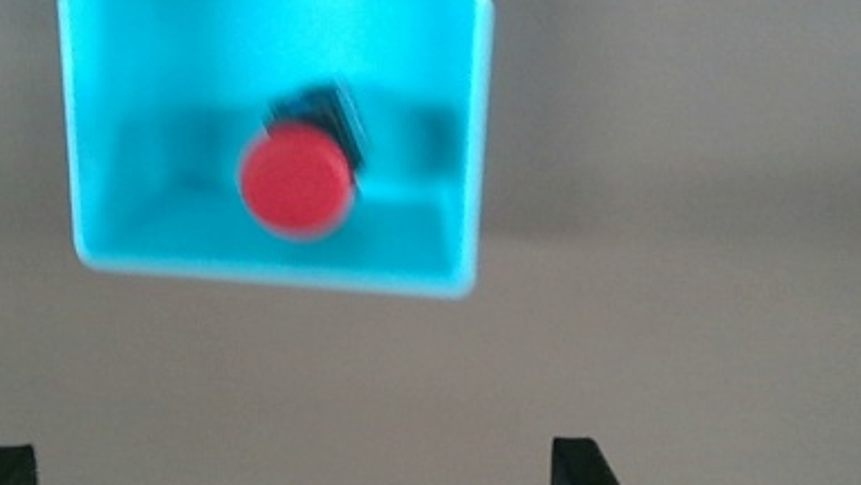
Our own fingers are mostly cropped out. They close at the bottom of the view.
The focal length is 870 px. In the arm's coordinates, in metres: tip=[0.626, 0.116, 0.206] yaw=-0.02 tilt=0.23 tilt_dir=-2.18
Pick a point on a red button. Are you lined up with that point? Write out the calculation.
Red button: pixel (294, 182)
Spot straight below the gripper: (393, 142)
Offset right in the picture ≈ -0.026 m
Offset up in the picture ≈ 0.008 m, after correcting for the viewing angle (in raw pixels, the point is below the landing spot)
Picture right, in the arm's axes = (cos(yaw), sin(yaw)) = (cos(-0.02), sin(-0.02)) = (1.000, -0.020)
Picture up, in the arm's axes = (-sin(yaw), cos(yaw)) = (0.020, 1.000)
Move = offset right × picture right + offset up × picture up = -0.026 × (1.000, -0.020) + 0.008 × (0.020, 1.000) = (-0.026, 0.009) m
New position = tip + move = (0.626, 0.116) + (-0.026, 0.009) = (0.600, 0.125) m
Length of the move = √((-0.026)² + 0.009²) = 0.028 m
Lined up (within 0.02 m)? 0.028 ≥ 0.02, so no
